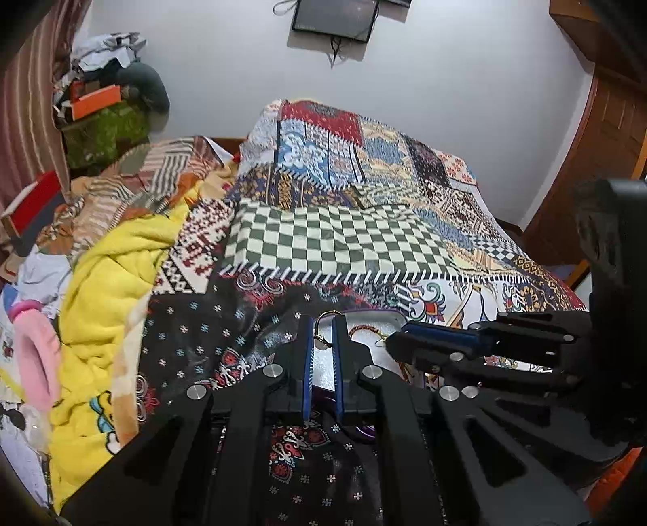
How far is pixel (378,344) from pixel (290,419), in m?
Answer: 0.126 meters
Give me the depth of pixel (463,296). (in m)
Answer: 0.236 meters
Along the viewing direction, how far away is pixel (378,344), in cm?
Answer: 18.0 centimeters
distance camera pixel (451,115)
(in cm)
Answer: 122.5 centimeters
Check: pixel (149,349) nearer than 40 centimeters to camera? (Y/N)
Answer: Y
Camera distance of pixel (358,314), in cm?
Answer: 18.7 centimeters
